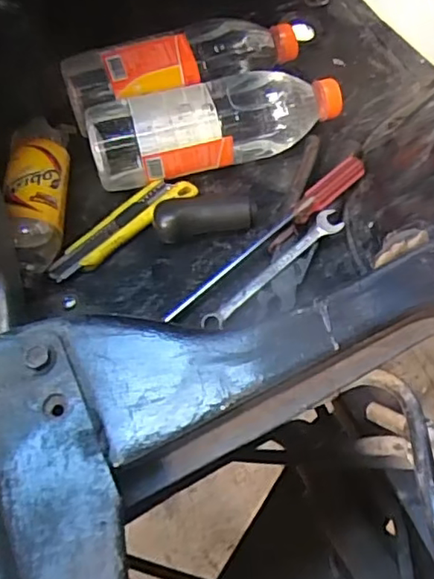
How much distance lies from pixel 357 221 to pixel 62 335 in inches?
13.01

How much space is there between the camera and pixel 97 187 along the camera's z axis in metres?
0.58

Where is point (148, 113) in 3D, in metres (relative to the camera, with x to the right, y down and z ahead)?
(-0.068, -0.175, 0.577)

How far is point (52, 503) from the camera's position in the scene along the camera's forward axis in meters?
0.25

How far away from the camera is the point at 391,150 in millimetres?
527

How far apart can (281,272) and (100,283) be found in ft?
0.52

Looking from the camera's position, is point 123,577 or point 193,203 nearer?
point 123,577

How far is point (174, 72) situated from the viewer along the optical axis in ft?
1.87

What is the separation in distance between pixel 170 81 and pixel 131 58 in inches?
1.73

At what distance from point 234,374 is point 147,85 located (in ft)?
1.26

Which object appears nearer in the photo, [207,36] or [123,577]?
[123,577]

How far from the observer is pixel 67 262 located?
0.53 m

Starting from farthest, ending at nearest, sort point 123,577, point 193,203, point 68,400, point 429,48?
point 429,48 > point 193,203 > point 68,400 > point 123,577

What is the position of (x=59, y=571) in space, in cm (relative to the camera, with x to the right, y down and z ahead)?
(-5.7, 10.2, 23.9)

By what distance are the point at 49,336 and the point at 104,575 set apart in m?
0.10

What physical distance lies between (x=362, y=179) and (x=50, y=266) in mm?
291

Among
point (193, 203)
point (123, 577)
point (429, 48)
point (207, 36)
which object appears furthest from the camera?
point (429, 48)

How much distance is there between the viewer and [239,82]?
0.56 meters

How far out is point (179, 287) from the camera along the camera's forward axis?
528 millimetres

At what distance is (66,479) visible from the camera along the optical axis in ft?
0.83

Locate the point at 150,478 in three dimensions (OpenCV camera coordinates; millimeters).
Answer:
(-28, 79, 272)

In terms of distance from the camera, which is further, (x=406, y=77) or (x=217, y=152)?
(x=406, y=77)

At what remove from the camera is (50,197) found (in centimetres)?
52.8
